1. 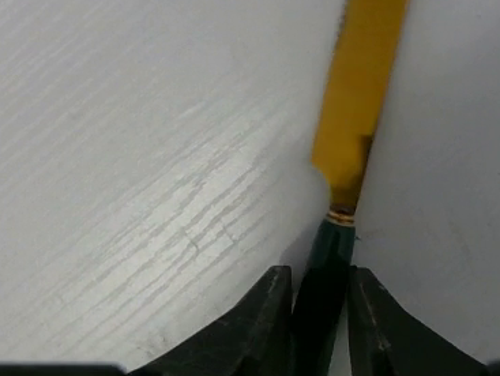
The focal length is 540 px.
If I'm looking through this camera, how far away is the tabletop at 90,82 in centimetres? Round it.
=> 15 centimetres
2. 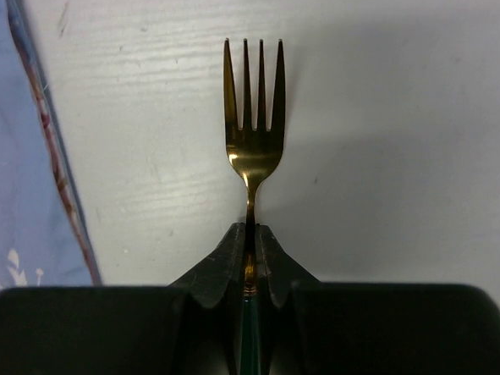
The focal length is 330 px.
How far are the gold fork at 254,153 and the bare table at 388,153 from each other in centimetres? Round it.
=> 5 centimetres
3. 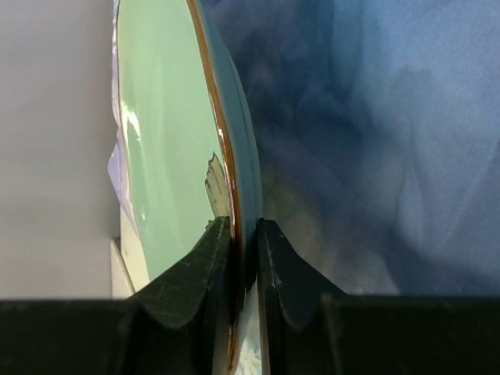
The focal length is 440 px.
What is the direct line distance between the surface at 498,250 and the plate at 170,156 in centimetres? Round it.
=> 16 centimetres
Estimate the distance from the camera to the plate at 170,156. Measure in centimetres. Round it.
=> 23 centimetres
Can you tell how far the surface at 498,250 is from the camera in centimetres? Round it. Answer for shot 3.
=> 11 centimetres
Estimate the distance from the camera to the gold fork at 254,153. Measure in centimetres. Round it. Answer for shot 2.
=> 13 centimetres
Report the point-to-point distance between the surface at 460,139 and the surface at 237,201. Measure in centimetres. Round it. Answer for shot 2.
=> 9 centimetres
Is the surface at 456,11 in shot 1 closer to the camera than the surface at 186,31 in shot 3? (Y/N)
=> Y
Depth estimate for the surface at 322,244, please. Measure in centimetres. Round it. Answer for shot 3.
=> 17 centimetres
